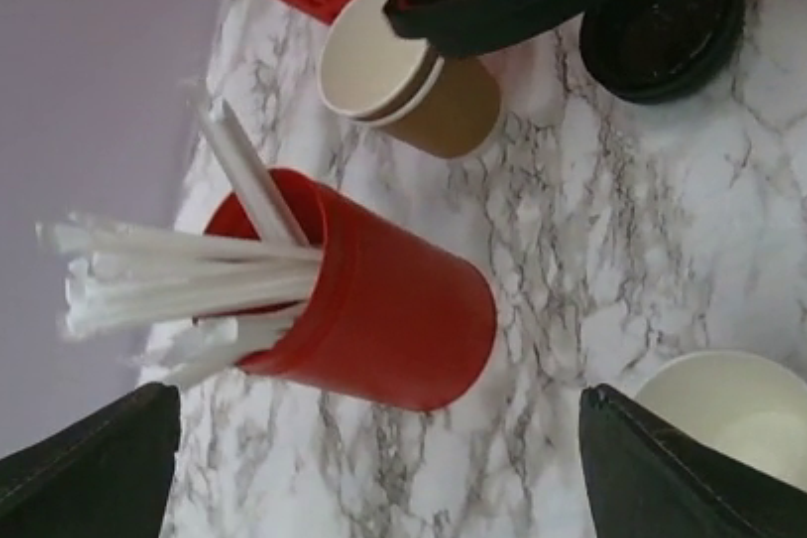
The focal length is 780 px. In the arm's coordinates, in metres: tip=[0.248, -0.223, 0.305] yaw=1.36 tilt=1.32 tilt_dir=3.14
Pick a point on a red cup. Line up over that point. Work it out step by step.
Red cup: at (397, 324)
Spot straight below the gripper: (792, 520)
Offset right in the picture ≈ -0.154 m
Offset up in the picture ≈ 0.105 m
Picture right, in the arm's axes = (cos(yaw), sin(yaw)) = (cos(1.36), sin(1.36)) = (0.209, 0.978)
Picture up, in the arm's axes = (-sin(yaw), cos(yaw)) = (-0.978, 0.209)
Move = offset right × picture right + offset up × picture up = -0.154 × (0.209, 0.978) + 0.105 × (-0.978, 0.209) = (-0.135, -0.129) m
New position = tip + move = (0.248, -0.223) + (-0.135, -0.129) = (0.113, -0.352) m
Distance to move = √((-0.135)² + (-0.129)²) = 0.187 m
Lined up already (within 0.02 m)? 0.187 ≥ 0.02, so no
